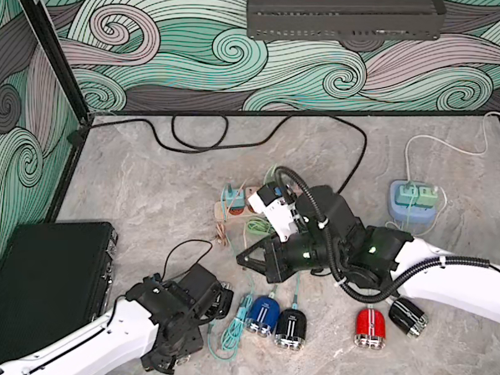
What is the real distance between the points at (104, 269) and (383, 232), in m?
0.58
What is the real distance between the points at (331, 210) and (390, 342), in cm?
40.9
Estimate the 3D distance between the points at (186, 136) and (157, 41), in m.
0.25
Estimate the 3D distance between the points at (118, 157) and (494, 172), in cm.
94.0
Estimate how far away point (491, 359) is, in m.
0.83
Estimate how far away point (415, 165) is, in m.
1.12
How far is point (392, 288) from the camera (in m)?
0.55
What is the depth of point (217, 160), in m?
1.14
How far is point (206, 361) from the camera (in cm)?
82.9
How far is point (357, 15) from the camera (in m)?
0.96
